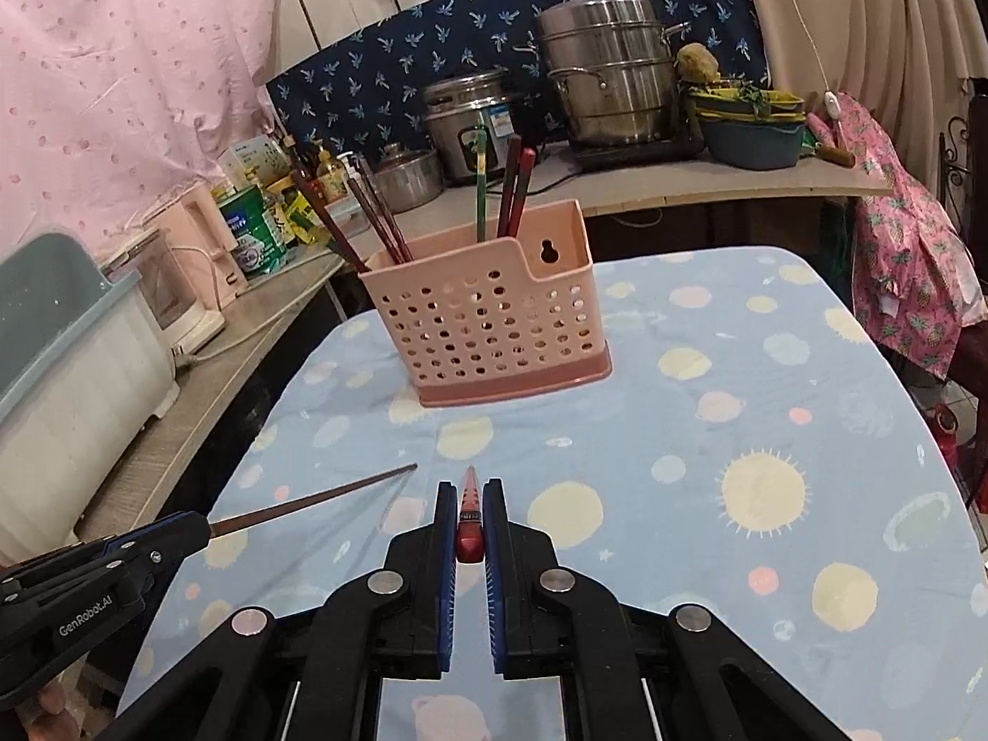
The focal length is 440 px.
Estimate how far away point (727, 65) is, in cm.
73.8
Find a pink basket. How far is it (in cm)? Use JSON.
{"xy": [493, 319], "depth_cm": 35.1}
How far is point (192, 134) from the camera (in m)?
0.822
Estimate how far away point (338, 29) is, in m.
0.976
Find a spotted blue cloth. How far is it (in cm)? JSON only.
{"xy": [752, 467], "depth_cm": 25.5}
